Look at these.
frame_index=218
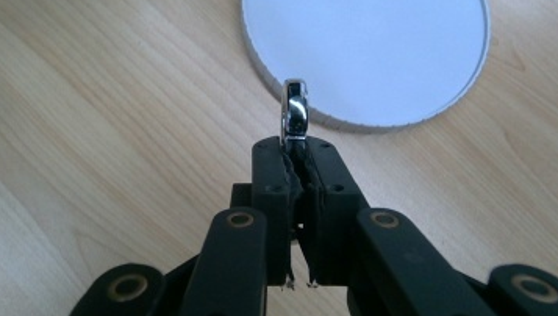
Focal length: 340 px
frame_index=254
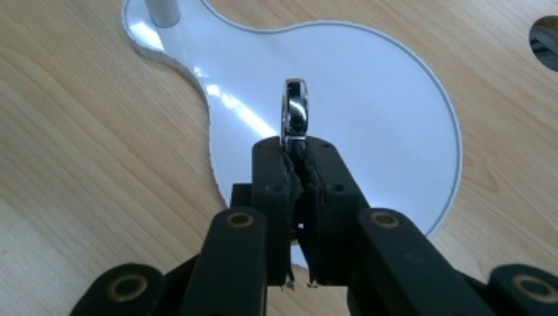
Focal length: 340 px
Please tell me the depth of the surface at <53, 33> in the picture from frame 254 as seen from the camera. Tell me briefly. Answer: Depth: 22.6 cm.
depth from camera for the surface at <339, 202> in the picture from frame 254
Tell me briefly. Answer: 7.9 cm, roughly.
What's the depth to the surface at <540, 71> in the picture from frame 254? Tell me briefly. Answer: About 27.0 cm.
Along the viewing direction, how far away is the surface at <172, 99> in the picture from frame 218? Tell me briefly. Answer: Estimated at 20.9 cm.
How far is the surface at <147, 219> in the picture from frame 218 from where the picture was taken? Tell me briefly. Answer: 19.5 cm, roughly.
